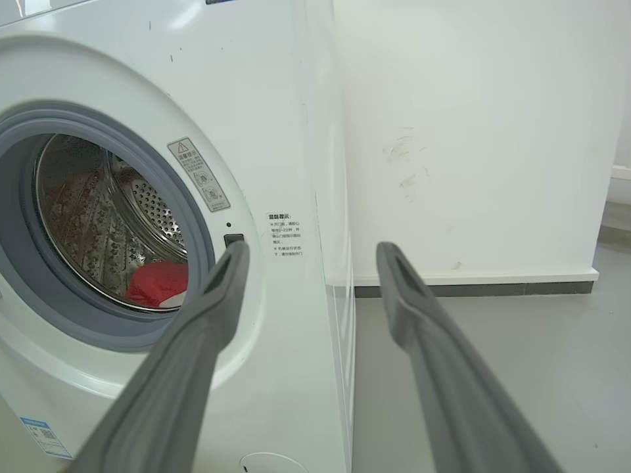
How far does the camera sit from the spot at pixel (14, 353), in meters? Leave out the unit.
0.488
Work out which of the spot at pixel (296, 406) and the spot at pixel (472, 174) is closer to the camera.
spot at pixel (296, 406)
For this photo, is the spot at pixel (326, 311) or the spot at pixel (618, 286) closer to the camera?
spot at pixel (326, 311)
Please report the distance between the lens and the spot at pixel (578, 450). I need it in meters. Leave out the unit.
0.563
